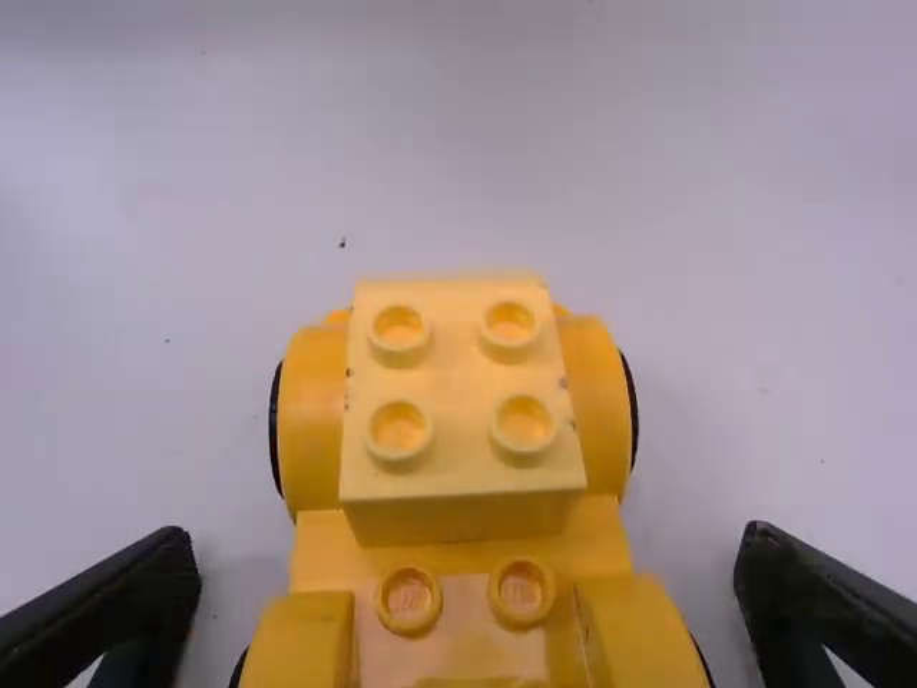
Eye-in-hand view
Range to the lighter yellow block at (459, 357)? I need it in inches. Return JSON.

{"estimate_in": 3.1}

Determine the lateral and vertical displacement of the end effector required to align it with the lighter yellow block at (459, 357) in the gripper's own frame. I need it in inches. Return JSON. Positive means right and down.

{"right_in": 0.0, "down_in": -1.5}

